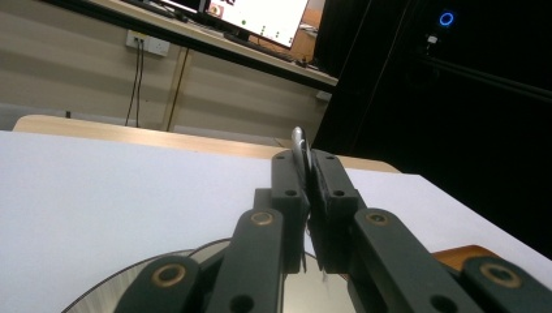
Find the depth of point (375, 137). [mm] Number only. 1618
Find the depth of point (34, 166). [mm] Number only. 252
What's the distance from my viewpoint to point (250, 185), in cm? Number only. 36.3
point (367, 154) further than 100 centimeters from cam Yes.
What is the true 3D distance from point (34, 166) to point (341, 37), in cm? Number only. 193.5
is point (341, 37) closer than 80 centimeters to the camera No.
